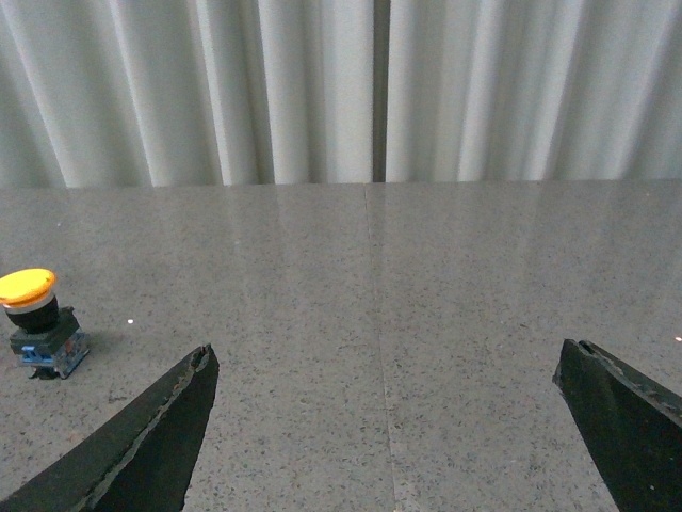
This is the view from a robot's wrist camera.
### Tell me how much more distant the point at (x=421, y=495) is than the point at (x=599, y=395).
15.4 centimetres.

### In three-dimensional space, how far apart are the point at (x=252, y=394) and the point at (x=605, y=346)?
About 28.5 centimetres, straight-line.

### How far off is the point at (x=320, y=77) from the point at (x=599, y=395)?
About 64.0 centimetres.

